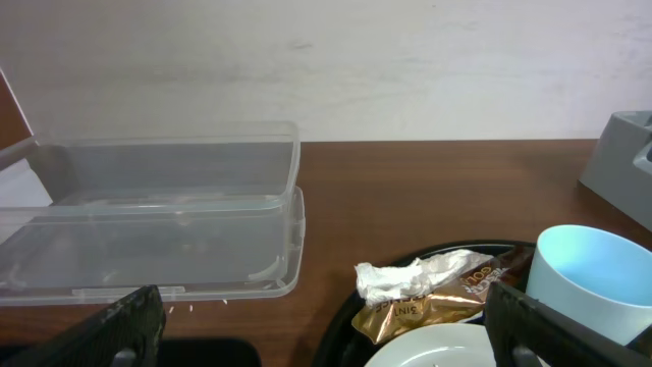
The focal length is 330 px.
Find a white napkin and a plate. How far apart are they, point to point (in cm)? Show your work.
White napkin: pixel (388, 283), depth ≈ 27.4 cm
Plate: pixel (444, 345), depth ≈ 25.1 cm
Difference in the image plane ≈ 5.6 cm
Depth difference = 27.4 - 25.1 = 2.3 cm
Straight-line distance = √(difference in the image plane² + depth difference²) = √(5.6² + 2.3²) = 6.1 cm
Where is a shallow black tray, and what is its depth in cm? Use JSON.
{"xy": [347, 350], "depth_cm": 25.2}
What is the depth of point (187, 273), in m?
0.31
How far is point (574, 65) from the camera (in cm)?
56.3
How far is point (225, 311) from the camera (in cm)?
29.7
